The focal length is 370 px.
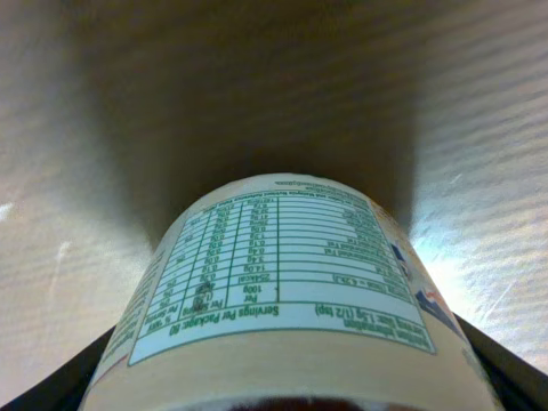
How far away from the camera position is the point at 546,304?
0.379 feet

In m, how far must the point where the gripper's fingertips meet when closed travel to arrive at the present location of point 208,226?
0.039

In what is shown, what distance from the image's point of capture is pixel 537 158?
0.088m

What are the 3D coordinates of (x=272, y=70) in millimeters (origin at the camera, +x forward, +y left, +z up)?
(78, 0, 29)

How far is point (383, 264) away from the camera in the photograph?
66 millimetres

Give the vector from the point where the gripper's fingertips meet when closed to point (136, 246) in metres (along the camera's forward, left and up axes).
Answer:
(0.010, 0.039, 0.023)

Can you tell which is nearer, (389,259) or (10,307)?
(389,259)

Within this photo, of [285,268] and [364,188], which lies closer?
[285,268]

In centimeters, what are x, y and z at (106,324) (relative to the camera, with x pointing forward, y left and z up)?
(12.3, 5.6, -4.0)

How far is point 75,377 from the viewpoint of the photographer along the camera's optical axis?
0.064 meters

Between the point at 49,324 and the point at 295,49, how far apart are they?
11.7cm

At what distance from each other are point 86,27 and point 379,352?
80mm

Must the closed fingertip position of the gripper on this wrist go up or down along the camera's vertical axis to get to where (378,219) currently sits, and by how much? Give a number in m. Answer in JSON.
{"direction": "up", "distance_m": 0.031}

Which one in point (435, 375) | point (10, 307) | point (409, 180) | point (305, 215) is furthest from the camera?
point (10, 307)

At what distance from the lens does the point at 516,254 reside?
0.344 feet

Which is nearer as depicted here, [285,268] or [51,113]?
[285,268]

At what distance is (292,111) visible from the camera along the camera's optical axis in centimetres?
8.3

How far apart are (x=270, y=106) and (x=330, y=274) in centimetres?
4.1

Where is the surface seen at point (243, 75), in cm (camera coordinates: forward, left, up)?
(7.9, 0.6, 2.8)

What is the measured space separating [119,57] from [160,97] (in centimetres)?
1.1

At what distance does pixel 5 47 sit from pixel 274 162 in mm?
62

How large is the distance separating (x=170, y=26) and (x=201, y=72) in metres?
0.010

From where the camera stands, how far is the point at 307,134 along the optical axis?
0.086 meters

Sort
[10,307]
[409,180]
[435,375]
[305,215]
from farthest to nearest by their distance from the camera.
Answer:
[10,307]
[409,180]
[305,215]
[435,375]

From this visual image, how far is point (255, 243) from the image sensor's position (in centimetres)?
6.6

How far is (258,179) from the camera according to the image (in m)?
0.088

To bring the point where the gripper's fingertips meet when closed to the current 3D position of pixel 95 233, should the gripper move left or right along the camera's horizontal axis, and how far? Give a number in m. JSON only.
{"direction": "left", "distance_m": 0.050}
